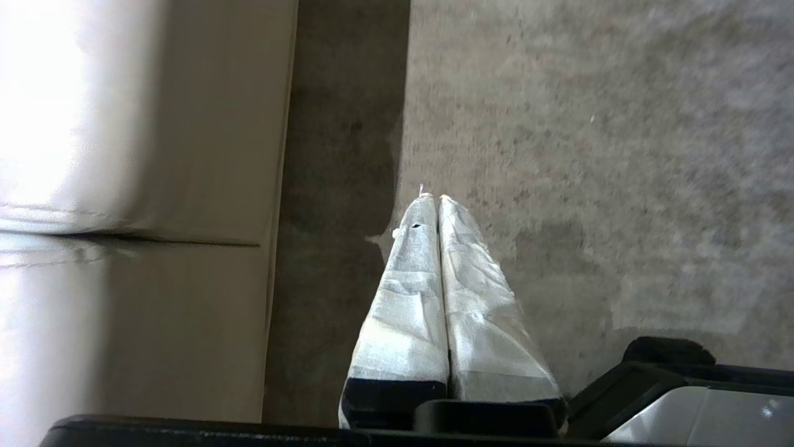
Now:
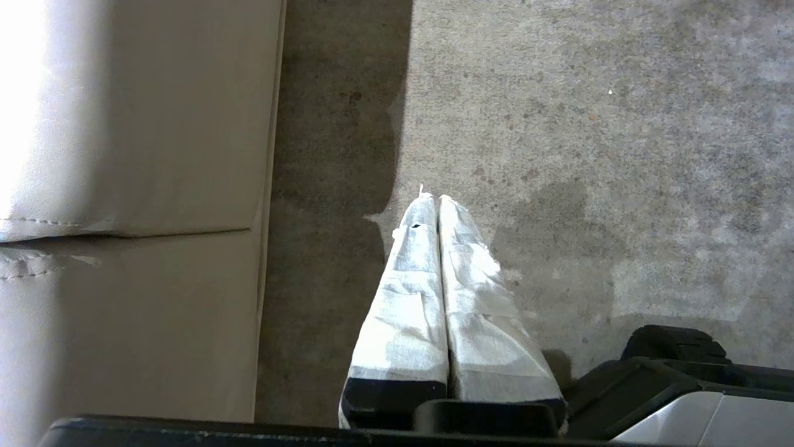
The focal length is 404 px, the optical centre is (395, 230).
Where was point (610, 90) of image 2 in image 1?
[592, 118]
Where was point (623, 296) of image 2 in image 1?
[616, 310]
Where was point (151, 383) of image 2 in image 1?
[175, 375]
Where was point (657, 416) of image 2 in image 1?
[648, 411]
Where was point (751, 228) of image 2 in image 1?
[732, 242]
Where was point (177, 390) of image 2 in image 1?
[196, 386]
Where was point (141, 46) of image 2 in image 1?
[182, 72]
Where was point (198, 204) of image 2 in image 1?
[218, 215]
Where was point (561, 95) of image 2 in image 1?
[547, 122]
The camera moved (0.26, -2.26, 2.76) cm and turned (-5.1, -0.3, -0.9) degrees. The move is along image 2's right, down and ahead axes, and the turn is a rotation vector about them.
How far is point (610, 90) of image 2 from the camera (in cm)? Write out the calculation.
Match in image 1: (592, 118)
Lens distortion: small
With the camera's turn undone = (592, 118) rotated by (5.1, 0.3, 0.9) degrees = (602, 81)
Parallax in y = 81 − 90 = -9 px, too small to triangulate
Depth by eye ≈ 55.2 cm
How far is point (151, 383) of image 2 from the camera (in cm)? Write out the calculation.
Match in image 1: (175, 375)
Lens distortion: small
With the camera's turn undone = (175, 375) rotated by (5.1, 0.3, 0.9) degrees = (182, 332)
Parallax in y = 332 − 383 = -51 px
Pixels from centre = 332 − 230 = 102 px
Depth = (focal length × move down − pixels from centre × move ahead) / parallax = (404 × (-2.26) − 102 × 2.76) / (-51) = (-913.04 − 281.52) / (-51) = -1194.56 / (-51) = 23.4 cm
